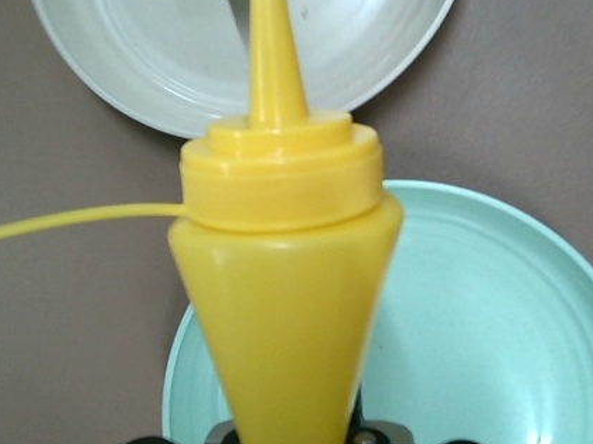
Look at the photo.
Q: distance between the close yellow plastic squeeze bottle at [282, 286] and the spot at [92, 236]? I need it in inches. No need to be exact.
9

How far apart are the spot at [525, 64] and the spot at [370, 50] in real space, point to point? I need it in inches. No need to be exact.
3

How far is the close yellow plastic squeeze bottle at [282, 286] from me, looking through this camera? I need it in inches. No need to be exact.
3

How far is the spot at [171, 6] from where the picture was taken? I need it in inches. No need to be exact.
10

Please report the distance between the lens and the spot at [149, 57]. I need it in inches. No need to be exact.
10

